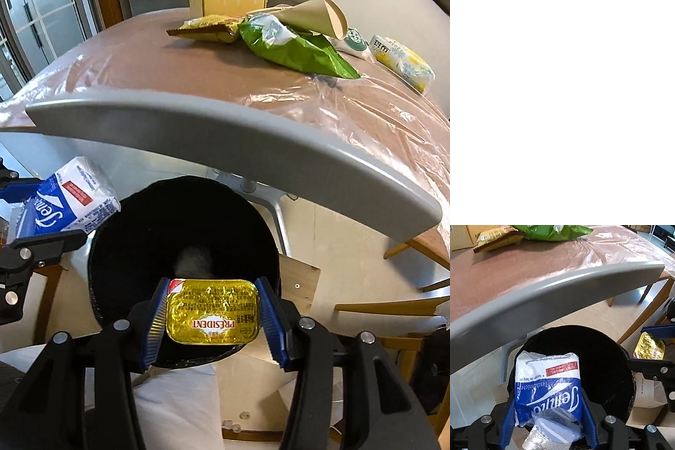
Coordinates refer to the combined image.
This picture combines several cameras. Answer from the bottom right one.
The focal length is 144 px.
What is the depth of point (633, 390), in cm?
22.5
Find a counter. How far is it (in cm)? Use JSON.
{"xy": [459, 282], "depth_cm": 12.5}
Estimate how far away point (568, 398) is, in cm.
9.2
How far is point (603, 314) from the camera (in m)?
1.135
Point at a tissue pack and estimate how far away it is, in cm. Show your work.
Position in the image: (546, 390)
Endpoints: (514, 390), (580, 384)
Size in pixels = √((580 − 514)² + (390 − 384)²) = 66 px
Real size ≈ 4.7 cm
Distance from the camera = focal length × real size / size in pixels = 144 × 4.7 / 66 = 10.3 cm
